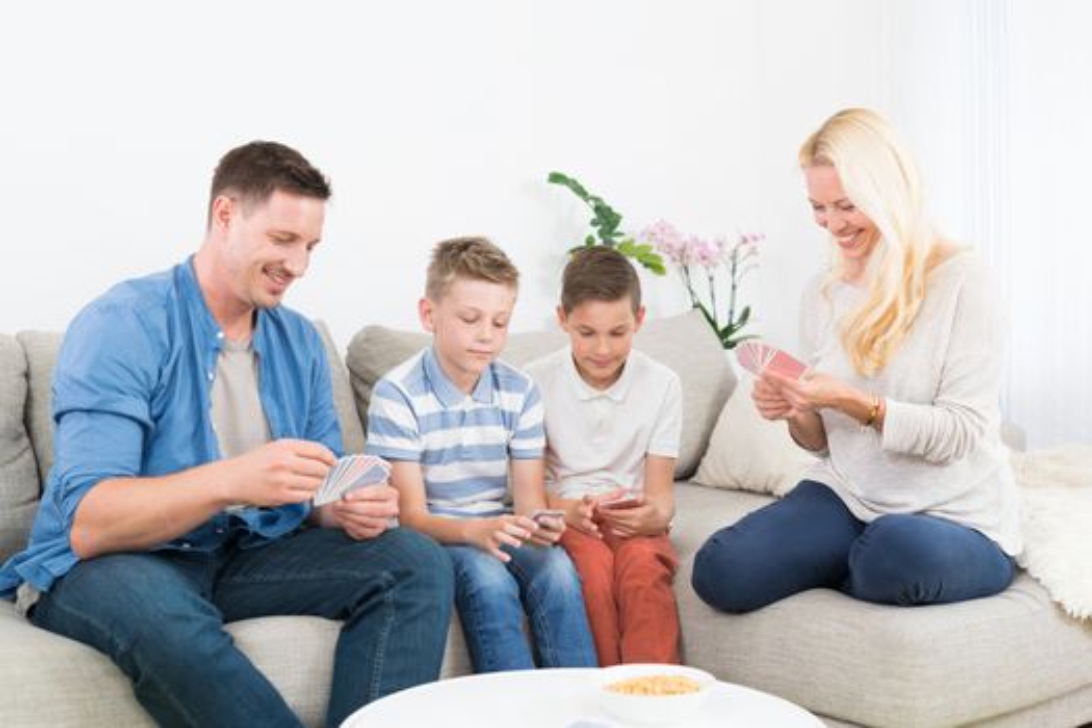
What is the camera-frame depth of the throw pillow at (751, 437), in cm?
345.9
